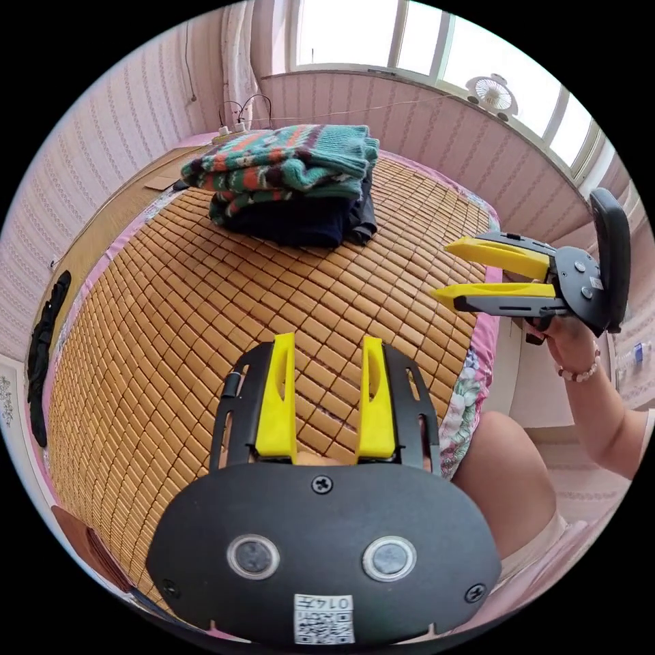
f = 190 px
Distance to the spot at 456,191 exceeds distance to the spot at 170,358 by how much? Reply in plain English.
About 23.4 cm.
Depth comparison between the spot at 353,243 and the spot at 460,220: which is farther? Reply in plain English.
I'd go with the spot at 460,220.
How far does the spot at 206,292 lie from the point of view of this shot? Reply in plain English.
Around 29.6 cm.
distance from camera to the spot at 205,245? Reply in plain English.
Depth: 33.3 cm.
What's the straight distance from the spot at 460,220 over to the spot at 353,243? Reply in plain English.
Straight line: 36.9 cm.
